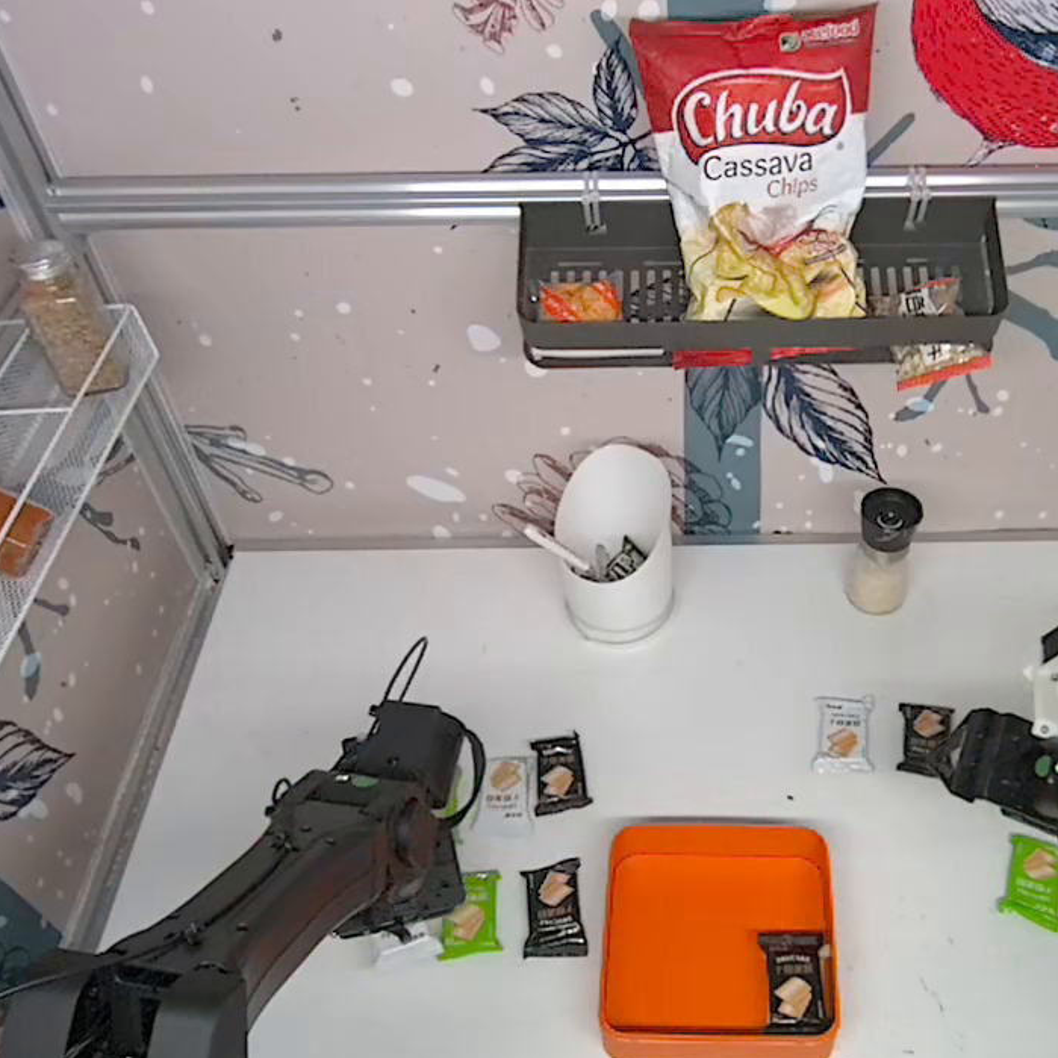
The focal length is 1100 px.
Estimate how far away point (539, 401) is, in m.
1.141
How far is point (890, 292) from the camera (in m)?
0.942
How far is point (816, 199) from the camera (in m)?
0.862
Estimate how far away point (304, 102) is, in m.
0.911
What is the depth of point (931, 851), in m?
0.979
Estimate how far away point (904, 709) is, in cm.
107.1
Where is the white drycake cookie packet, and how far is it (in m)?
(846, 721), 1.054 m
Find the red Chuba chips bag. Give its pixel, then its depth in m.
(762, 117), 0.818 m
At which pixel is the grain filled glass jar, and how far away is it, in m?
(87, 359), 0.863 m
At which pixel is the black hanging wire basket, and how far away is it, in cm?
(598, 285), 91.8 cm
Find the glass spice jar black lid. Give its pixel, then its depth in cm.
(880, 575), 113.4 cm
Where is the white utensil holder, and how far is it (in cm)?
(615, 504), 108.6 cm
